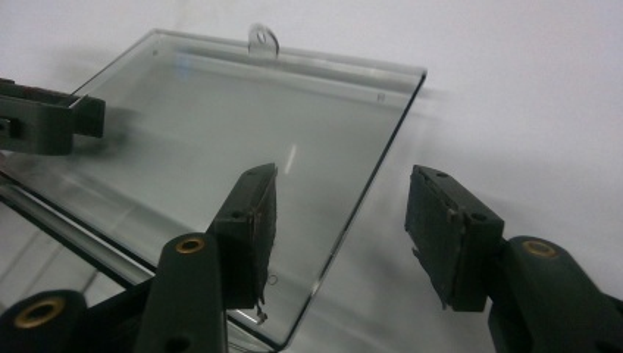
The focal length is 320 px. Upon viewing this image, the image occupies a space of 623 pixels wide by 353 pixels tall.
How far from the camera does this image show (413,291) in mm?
119

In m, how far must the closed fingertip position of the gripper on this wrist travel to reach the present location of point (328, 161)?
0.046

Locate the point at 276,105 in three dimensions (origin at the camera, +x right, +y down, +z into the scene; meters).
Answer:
(-0.019, -0.041, 0.183)

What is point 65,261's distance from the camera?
0.170 m

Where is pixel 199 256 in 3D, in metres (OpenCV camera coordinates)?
(-0.022, 0.016, 0.063)

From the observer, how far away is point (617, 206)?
11.4 centimetres

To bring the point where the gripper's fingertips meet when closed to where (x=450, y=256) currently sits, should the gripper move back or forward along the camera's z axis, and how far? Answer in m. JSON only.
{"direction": "back", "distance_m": 0.037}

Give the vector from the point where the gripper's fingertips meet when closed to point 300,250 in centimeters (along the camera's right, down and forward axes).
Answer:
(-1.3, 2.6, 2.6)

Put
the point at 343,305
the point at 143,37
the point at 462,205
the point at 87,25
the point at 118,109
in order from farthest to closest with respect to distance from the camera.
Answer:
1. the point at 87,25
2. the point at 143,37
3. the point at 118,109
4. the point at 343,305
5. the point at 462,205

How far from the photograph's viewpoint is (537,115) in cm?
13.8

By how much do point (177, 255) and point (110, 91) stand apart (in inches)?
8.84

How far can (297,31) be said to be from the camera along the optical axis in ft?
0.685

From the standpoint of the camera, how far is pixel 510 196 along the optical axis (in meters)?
0.125

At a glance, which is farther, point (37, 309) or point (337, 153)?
point (337, 153)

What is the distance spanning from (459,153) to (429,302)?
6.4 centimetres

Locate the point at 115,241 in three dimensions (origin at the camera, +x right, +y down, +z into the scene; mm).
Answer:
(-103, 35, 167)

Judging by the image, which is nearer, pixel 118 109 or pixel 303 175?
pixel 303 175

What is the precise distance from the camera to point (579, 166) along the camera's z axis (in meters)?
0.124

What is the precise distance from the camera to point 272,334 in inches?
4.93

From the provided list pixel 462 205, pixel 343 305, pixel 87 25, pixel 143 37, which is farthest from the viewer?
pixel 87 25

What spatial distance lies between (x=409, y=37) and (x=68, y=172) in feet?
0.747

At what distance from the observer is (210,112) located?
0.640 feet

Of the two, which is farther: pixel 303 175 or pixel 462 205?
pixel 303 175

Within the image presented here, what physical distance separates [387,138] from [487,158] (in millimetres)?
43

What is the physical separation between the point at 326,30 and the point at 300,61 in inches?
1.11

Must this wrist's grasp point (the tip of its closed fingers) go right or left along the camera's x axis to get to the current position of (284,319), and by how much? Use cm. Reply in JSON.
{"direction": "left", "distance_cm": 1.9}

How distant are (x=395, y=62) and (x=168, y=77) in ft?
0.512
